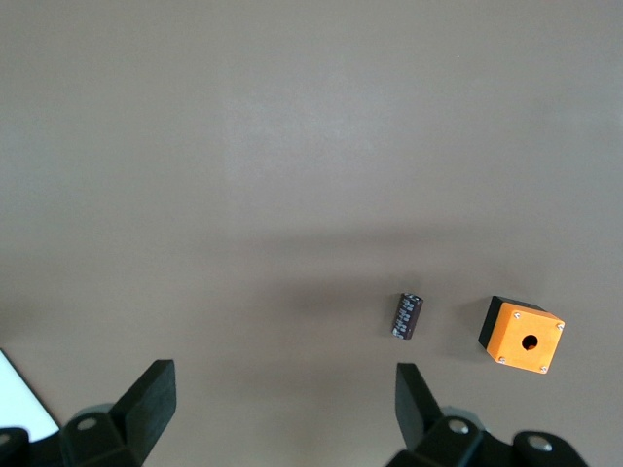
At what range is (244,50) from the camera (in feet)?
1.668

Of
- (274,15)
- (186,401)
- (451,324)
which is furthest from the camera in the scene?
(186,401)

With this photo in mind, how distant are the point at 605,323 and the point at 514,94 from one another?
0.361 metres

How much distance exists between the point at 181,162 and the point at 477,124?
0.416m

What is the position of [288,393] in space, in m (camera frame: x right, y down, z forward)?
(-0.040, 0.249, 0.590)

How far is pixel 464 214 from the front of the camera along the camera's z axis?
0.533 metres

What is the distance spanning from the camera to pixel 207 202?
1.789 feet

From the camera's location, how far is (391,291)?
556 millimetres

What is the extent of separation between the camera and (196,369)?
590 mm

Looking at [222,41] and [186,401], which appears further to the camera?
[186,401]

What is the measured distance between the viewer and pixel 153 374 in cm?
13.5

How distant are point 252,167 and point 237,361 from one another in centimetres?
29.8

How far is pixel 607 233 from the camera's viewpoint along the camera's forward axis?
0.529m

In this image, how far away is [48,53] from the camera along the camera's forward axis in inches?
20.47

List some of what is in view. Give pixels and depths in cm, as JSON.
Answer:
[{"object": "orange box", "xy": [523, 335], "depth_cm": 49.3}]

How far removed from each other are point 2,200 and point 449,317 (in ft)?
2.262

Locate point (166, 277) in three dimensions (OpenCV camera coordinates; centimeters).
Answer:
(-22.2, 6.5, 56.7)

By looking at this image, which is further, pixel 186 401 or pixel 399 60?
pixel 186 401
